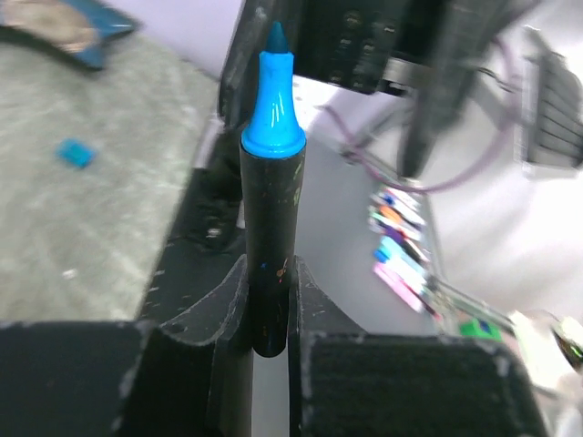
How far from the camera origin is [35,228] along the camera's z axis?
345 millimetres

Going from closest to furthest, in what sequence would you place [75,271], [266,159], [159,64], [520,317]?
[266,159], [75,271], [159,64], [520,317]

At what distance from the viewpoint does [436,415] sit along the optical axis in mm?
30

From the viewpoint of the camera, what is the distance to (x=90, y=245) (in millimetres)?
368

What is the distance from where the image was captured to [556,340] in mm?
758

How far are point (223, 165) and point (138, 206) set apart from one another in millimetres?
116

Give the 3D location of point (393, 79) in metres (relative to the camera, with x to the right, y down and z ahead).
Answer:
(0.045, -0.062, 0.155)

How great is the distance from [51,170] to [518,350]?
924 millimetres

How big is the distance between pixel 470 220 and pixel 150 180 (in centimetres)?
95.6

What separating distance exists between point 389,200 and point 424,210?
0.15 meters

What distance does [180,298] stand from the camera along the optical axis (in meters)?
0.40

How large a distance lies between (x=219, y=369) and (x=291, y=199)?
43 millimetres

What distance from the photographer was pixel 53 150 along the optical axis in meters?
0.39

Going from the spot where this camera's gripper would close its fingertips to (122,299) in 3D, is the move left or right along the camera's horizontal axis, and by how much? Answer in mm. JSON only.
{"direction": "left", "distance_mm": 165}

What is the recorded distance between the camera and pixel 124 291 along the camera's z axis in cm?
36.5

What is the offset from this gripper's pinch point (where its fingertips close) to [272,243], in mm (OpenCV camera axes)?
(1, -12, -53)

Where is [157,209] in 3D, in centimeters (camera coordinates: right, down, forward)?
(-16.3, -1.3, 43.5)

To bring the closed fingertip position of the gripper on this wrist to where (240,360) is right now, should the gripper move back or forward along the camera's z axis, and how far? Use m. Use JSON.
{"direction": "back", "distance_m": 0.061}

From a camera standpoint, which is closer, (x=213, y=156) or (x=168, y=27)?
(x=213, y=156)

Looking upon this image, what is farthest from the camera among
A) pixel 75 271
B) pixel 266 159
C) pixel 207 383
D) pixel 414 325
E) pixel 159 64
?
pixel 414 325

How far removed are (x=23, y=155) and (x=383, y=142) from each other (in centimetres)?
70.5

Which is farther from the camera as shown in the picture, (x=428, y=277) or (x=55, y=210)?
(x=428, y=277)

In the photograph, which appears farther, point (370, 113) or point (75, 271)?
point (370, 113)

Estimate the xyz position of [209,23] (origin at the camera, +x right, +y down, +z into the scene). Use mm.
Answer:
(-139, -343, 613)

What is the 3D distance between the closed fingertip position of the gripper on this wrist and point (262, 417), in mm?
304

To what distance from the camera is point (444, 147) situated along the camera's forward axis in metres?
0.89

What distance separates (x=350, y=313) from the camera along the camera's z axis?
53.9 cm
